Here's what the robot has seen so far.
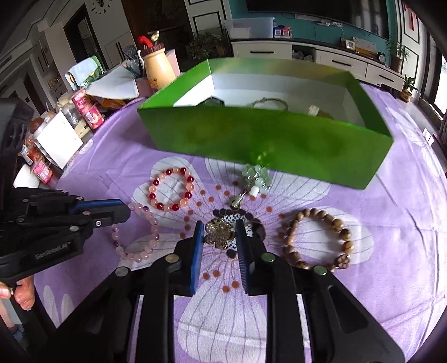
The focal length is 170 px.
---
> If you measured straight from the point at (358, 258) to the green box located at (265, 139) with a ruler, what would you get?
14.2 cm
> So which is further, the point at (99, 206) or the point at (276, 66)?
The point at (276, 66)
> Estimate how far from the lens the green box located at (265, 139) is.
15.1 cm
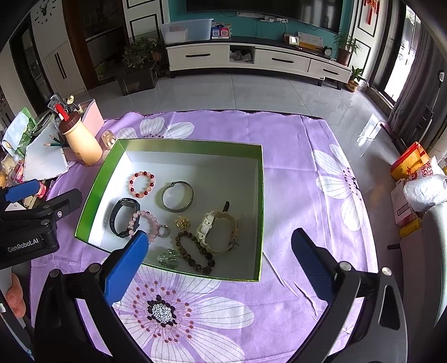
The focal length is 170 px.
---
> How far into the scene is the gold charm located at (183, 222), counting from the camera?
26.9 cm
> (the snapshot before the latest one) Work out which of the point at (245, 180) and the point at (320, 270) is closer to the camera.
The point at (320, 270)
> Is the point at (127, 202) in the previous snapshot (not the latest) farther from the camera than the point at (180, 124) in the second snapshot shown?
Nope
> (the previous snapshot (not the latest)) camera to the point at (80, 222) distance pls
9.3 cm
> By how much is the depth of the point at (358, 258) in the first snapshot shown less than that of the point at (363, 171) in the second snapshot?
81.8 cm
